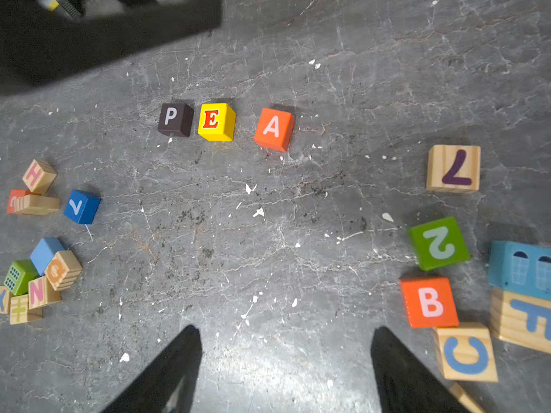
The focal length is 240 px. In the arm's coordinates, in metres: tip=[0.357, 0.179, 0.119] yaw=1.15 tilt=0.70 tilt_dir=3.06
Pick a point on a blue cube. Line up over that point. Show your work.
Blue cube: at (525, 267)
Going straight down, the gripper lands at: (326, 291)
Offset right in the picture ≈ 0.127 m
Offset up in the picture ≈ 0.022 m
Picture right, in the arm's axes = (cos(yaw), sin(yaw)) = (cos(1.15), sin(1.15)) = (0.408, 0.913)
Picture up, in the arm's axes = (-sin(yaw), cos(yaw)) = (-0.913, 0.408)
Move = offset right * picture right + offset up * picture up = 0.127 * (0.408, 0.913) + 0.022 * (-0.913, 0.408) = (0.032, 0.125) m
Goal = tip + move = (0.357, 0.179) + (0.032, 0.125) = (0.389, 0.304) m
Distance to move = sqrt(0.032^2 + 0.125^2) = 0.129 m
Lined up already (within 0.02 m)? 0.129 >= 0.02, so no
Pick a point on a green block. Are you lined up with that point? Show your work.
Green block: at (440, 247)
Going straight down, the gripper lands at: (326, 291)
Offset right in the picture ≈ 0.082 m
Offset up in the picture ≈ 0.034 m
Picture right, in the arm's axes = (cos(yaw), sin(yaw)) = (cos(1.15), sin(1.15)) = (0.408, 0.913)
Picture up, in the arm's axes = (-sin(yaw), cos(yaw)) = (-0.913, 0.408)
Move = offset right * picture right + offset up * picture up = 0.082 * (0.408, 0.913) + 0.034 * (-0.913, 0.408) = (0.002, 0.089) m
Goal = tip + move = (0.357, 0.179) + (0.002, 0.089) = (0.359, 0.268) m
Distance to move = sqrt(0.002^2 + 0.089^2) = 0.089 m
Lined up (within 0.02 m)? 0.089 >= 0.02, so no
